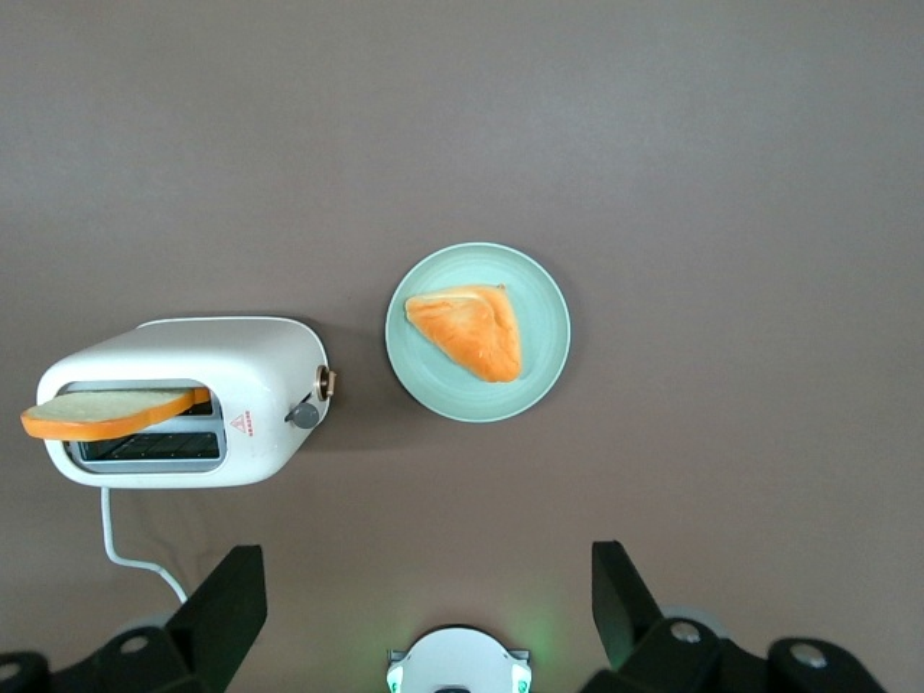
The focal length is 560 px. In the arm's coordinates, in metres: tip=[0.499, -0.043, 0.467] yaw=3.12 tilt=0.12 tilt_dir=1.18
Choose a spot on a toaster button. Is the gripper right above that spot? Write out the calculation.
Toaster button: pixel (303, 416)
Where the gripper would land: (478, 297)
Offset right in the image ≈ -0.154 m
Offset up in the image ≈ -0.086 m
Image right, in the arm's axes = (cos(yaw), sin(yaw)) = (cos(3.12), sin(3.12)) = (-1.000, 0.022)
Image up, in the arm's axes = (-sin(yaw), cos(yaw)) = (-0.022, -1.000)
Move = offset right · image right + offset up · image up = -0.154 · (-1.000, 0.022) + (-0.086) · (-0.022, -1.000) = (0.156, 0.083) m
Target = tip + move = (0.499, -0.043) + (0.156, 0.083) = (0.655, 0.040) m
Length of the move = √(0.156² + 0.083²) = 0.177 m
Lined up (within 0.02 m)? 0.177 ≥ 0.02, so no
